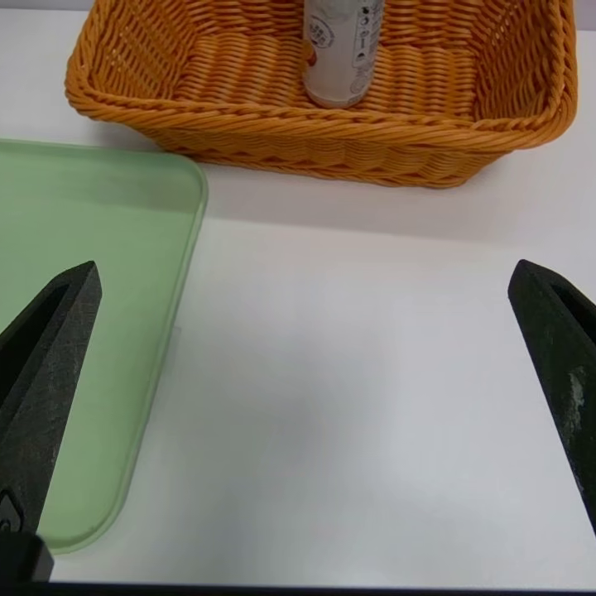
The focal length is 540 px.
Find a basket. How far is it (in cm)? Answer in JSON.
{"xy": [184, 64], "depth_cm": 43.3}
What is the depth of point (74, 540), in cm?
29.3
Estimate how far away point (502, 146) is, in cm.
28.5
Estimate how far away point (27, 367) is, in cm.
8.7
